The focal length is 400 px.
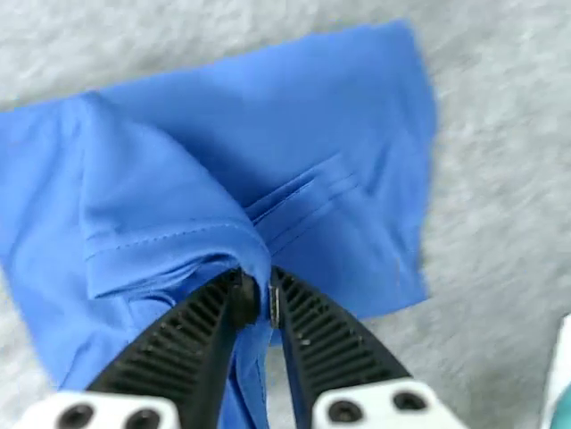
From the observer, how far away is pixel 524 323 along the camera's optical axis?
9.65 inches

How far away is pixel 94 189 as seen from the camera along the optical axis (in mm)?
158

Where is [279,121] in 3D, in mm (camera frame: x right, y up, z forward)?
(3, 42, 196)

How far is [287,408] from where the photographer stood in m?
0.236

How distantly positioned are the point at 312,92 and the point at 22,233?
144mm

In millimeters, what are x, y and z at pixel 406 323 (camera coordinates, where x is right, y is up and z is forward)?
(77, -66, 237)

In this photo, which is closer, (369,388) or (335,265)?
(369,388)

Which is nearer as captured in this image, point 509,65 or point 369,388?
point 369,388

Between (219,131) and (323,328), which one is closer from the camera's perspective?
(323,328)

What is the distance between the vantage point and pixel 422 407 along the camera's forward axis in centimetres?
7.4

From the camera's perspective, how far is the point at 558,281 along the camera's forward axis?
245 mm

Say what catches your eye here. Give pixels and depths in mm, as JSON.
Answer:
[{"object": "blue shirt", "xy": [338, 135], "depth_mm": 204}]

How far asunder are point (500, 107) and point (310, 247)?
0.131 metres

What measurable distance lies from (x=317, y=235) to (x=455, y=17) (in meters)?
0.135

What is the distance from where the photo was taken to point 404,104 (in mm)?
216

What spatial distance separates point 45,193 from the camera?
0.559ft

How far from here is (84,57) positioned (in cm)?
19.4

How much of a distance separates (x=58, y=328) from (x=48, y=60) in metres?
0.124
